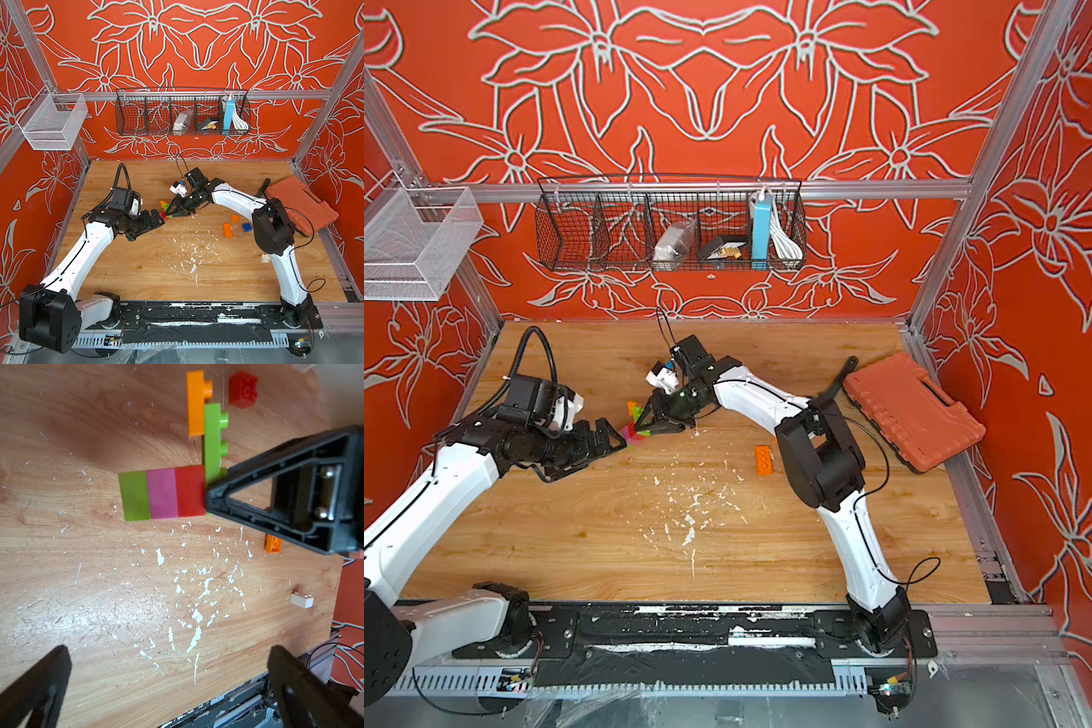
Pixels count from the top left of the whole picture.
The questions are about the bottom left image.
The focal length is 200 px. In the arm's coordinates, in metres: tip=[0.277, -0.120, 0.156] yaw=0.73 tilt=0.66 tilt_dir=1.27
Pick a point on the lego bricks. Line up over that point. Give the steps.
Lego bricks: at (162, 493)
Where the gripper would land: (93, 575)
Error right in the image ≈ 0.028 m
Error up in the image ≈ 0.074 m
Image right, in the arm's axes = (cos(yaw), sin(yaw)) = (cos(0.73), sin(0.73)) = (0.745, 0.667)
Image up, in the arm's axes = (-sin(yaw), cos(yaw)) = (-0.667, 0.745)
Move = error right · image right + error up · image up = 0.028 · (0.745, 0.667) + 0.074 · (-0.667, 0.745) = (-0.028, 0.074) m
Target = tip + move = (0.277, -0.120) + (-0.028, 0.074) = (0.249, -0.046) m
Length of the move = √((-0.028)² + 0.074²) = 0.079 m
Lined up before moving (within 0.02 m)? 0.079 ≥ 0.02, so no
